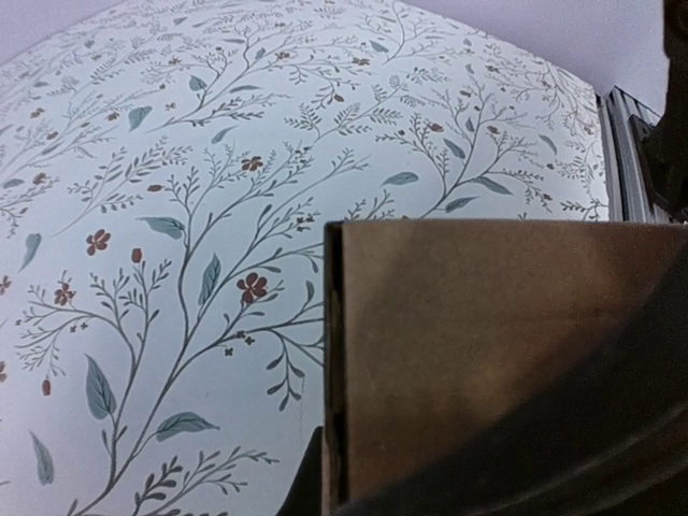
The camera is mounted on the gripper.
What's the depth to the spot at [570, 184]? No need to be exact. 25 centimetres
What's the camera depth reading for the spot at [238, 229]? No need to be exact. 19 centimetres
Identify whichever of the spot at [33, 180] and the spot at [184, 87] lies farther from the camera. the spot at [184, 87]
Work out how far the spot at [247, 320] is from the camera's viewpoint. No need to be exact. 16 centimetres
